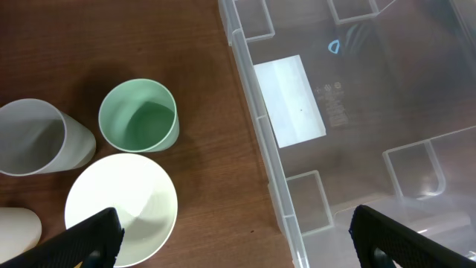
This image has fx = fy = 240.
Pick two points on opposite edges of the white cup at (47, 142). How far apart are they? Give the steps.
Real size ≈ 7.1 cm
Edge pixels: (47, 103), (47, 172)
Size in pixels = 172 - 103 = 69 px
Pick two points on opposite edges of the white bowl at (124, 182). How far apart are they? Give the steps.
Real size ≈ 11.9 cm
Edge pixels: (82, 172), (166, 239)
Size in pixels = √((166 - 82)² + (239 - 172)²) = 107 px
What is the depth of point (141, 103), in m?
0.299
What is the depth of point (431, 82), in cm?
36.8
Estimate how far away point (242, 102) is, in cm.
34.3
